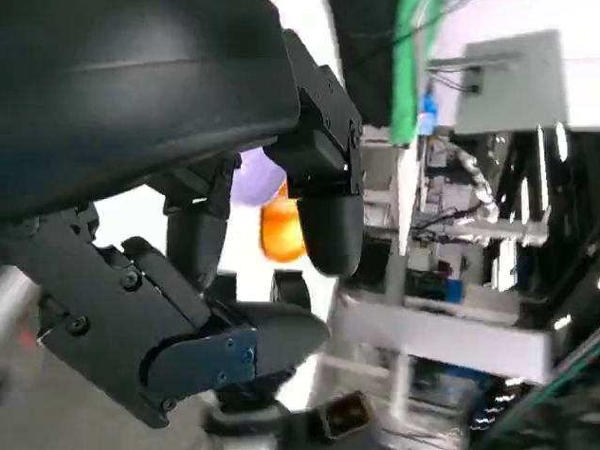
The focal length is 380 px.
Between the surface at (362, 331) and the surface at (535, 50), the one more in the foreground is the surface at (535, 50).
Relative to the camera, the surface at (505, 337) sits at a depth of 9.3 ft.
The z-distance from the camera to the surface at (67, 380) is 3.2 ft.
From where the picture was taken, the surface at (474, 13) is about 5.9 ft away.
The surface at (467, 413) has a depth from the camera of 13.9 ft.
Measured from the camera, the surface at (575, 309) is 12.3 ft away.
